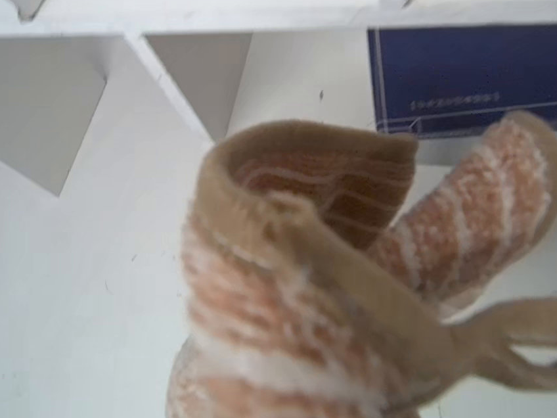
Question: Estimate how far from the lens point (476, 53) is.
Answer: Around 264 mm.

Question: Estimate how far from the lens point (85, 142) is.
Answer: Around 514 mm.

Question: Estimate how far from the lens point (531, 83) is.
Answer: Around 251 mm.

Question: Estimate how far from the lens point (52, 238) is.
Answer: Around 473 mm.

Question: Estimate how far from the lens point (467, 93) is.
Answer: Around 258 mm.

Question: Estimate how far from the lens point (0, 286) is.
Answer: Around 465 mm.

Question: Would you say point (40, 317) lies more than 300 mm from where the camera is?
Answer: Yes

